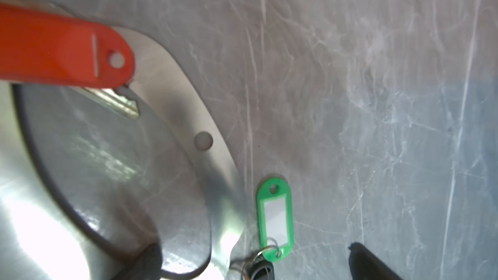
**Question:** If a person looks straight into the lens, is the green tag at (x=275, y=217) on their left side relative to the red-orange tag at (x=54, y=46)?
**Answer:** yes

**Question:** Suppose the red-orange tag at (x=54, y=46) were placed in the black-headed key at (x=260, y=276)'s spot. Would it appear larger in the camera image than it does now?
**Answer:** no

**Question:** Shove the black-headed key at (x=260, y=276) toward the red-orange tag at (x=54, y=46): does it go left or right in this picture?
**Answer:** left

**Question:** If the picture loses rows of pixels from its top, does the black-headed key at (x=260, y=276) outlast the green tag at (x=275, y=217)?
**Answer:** yes

